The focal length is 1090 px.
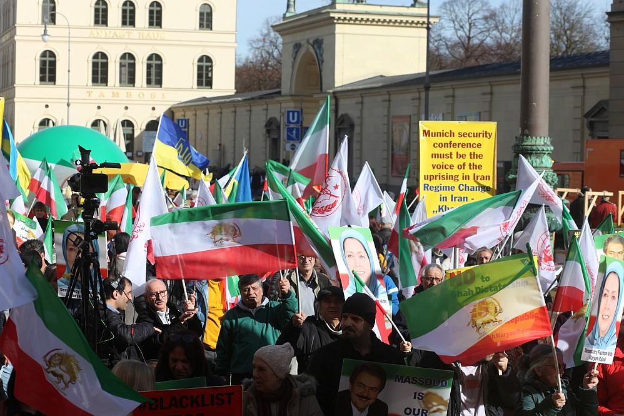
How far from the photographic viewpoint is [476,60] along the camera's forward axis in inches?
3086

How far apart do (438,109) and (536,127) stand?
2263 cm

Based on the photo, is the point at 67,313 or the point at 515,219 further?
the point at 515,219

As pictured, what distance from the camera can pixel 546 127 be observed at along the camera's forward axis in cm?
1287

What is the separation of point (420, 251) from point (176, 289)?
6.92ft

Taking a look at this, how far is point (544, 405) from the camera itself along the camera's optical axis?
5.91 m

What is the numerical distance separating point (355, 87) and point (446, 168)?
32.4 m

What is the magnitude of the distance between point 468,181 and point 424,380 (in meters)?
6.15

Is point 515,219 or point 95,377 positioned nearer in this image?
point 95,377

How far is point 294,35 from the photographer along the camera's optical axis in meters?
53.0

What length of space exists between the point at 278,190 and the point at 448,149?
1.90 meters

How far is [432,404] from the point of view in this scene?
5.73m

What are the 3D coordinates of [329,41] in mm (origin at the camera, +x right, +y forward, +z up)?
(781, 49748, 7557)

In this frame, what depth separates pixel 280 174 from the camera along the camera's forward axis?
1666 cm

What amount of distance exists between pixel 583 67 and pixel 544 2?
53.7 feet

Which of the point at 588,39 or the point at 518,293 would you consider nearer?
the point at 518,293

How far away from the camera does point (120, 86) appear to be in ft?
241

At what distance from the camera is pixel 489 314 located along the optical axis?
5.99 metres

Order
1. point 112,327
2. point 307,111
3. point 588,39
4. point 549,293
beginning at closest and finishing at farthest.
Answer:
point 112,327 → point 549,293 → point 307,111 → point 588,39

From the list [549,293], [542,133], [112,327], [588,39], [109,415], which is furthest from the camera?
[588,39]

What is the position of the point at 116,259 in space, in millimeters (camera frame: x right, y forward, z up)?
(-1945, 10899, -510)

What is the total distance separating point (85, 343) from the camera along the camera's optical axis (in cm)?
528

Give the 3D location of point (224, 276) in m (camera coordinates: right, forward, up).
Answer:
(-0.64, 8.00, -0.50)
